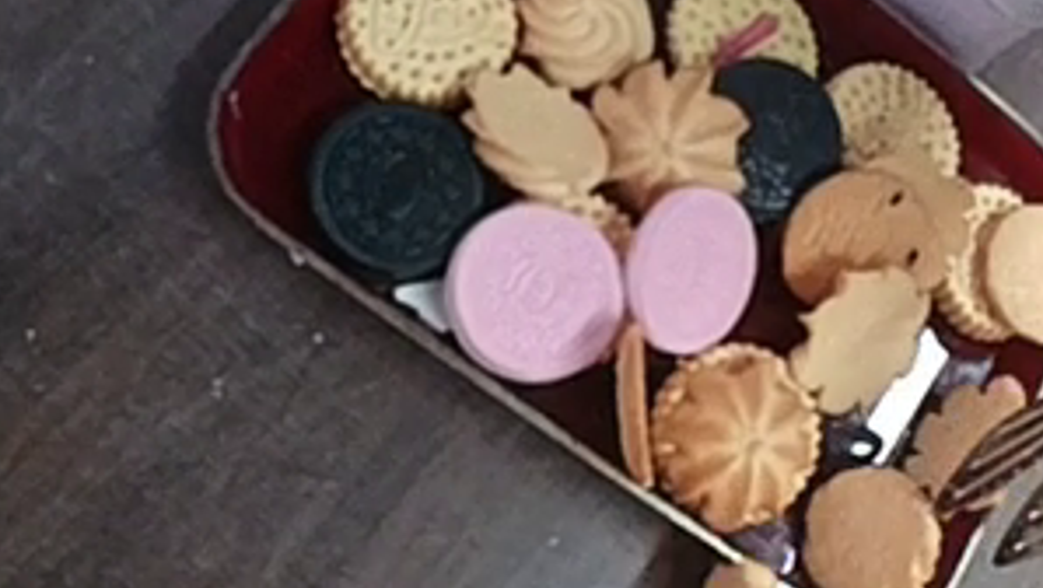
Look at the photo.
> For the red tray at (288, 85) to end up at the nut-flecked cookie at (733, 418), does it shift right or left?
right
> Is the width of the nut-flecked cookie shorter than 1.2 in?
no
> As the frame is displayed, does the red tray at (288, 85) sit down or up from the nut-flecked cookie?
up
